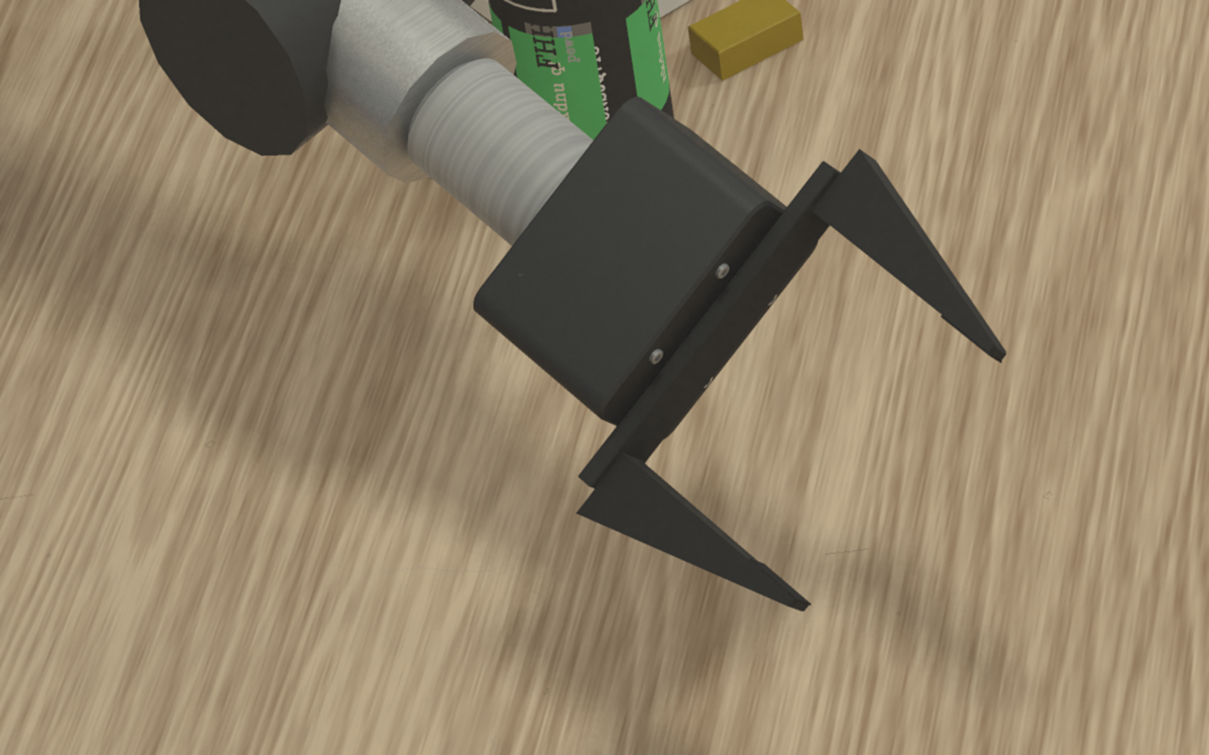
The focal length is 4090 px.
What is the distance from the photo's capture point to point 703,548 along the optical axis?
128.2 centimetres

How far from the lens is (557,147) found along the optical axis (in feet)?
4.314

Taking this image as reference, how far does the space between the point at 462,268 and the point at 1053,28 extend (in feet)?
0.882

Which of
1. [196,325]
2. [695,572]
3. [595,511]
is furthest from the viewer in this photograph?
[196,325]

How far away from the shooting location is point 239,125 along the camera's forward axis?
4.521 feet

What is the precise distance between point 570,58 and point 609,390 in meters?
0.337

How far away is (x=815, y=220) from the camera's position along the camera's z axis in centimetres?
129.4

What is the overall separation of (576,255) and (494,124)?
5.9cm

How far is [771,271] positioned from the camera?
1.293 meters

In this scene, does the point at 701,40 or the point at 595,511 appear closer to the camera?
the point at 595,511

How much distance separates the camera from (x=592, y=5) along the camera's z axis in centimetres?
157.5

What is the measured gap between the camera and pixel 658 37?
1.616 m

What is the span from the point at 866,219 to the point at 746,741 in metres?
0.228

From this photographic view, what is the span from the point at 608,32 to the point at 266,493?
22.4 cm

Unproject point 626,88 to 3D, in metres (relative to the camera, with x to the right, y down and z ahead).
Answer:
(0.009, -0.114, 1.608)

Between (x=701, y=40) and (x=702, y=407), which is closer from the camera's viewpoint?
(x=702, y=407)

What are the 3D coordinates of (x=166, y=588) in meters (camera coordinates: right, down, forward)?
(-0.162, 0.078, 1.509)

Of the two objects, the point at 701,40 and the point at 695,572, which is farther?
the point at 701,40

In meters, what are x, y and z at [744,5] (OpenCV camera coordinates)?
(0.058, -0.154, 1.692)

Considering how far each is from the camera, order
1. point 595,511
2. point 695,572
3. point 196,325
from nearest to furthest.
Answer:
point 595,511, point 695,572, point 196,325

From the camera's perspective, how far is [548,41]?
1586 millimetres

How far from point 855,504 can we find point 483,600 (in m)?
0.141

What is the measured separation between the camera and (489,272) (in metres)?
1.614
